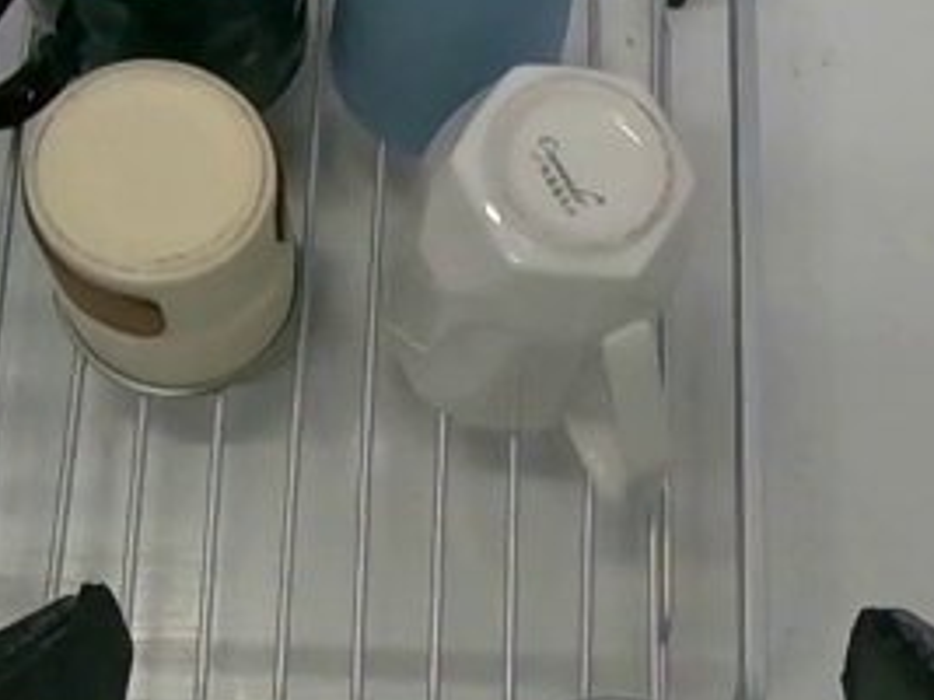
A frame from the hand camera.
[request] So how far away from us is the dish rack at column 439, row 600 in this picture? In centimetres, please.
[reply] About 47.3 cm.
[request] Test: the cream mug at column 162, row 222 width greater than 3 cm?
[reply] Yes.
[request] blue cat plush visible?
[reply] No.
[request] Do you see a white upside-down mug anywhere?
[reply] Yes.
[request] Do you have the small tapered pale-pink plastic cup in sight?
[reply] No.
